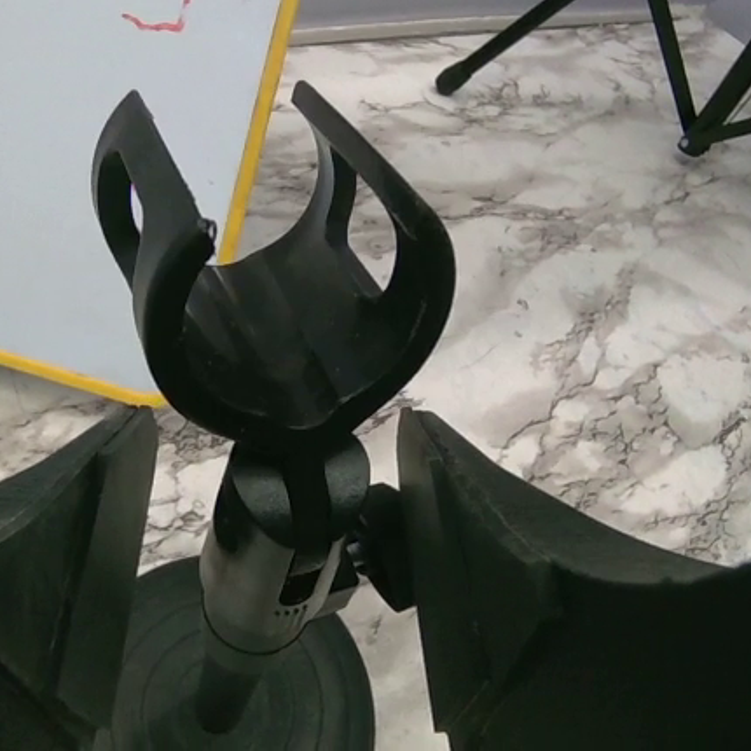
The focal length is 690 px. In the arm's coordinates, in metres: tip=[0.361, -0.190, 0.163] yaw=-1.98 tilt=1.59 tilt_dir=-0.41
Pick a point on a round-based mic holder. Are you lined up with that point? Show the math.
Round-based mic holder: pixel (275, 348)
Going straight down, the gripper lands at: (275, 427)
Offset right in the picture ≈ -0.005 m
Offset up in the picture ≈ -0.011 m (as if seen from straight overhead; perspective puts the point's pixel above the landing spot)
Picture right, in the arm's axes = (cos(yaw), sin(yaw)) = (cos(-1.98), sin(-1.98)) = (-0.398, -0.917)
Picture up, in the arm's axes = (-sin(yaw), cos(yaw)) = (0.917, -0.398)
Move = offset right · picture right + offset up · picture up = -0.005 · (-0.398, -0.917) + (-0.011) · (0.917, -0.398) = (-0.008, 0.009) m
Target = tip + move = (0.361, -0.190) + (-0.008, 0.009) = (0.353, -0.181) m
Length of the move = √((-0.008)² + 0.009²) = 0.012 m
Lined up (within 0.02 m)? 0.012 < 0.02, so yes
